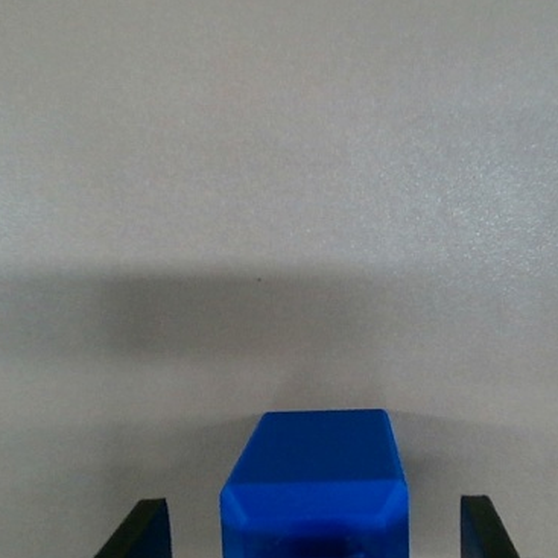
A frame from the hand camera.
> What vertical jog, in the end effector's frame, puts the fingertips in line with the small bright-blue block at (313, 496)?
Around 0.3 inches up, I think.
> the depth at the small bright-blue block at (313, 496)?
It's roughly 5.6 inches from the lens.
